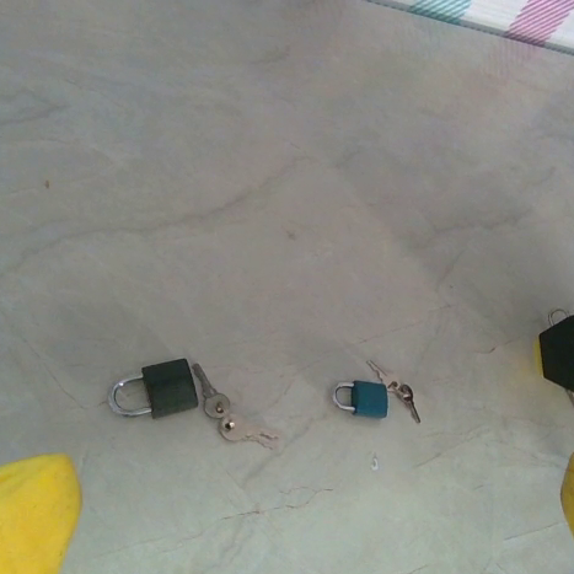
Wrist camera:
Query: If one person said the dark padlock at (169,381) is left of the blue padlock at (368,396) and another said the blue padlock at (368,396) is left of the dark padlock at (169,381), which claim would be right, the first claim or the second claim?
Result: the first claim
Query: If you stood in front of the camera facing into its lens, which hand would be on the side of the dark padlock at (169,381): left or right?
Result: right
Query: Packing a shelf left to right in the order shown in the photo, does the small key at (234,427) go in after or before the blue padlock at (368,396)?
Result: before
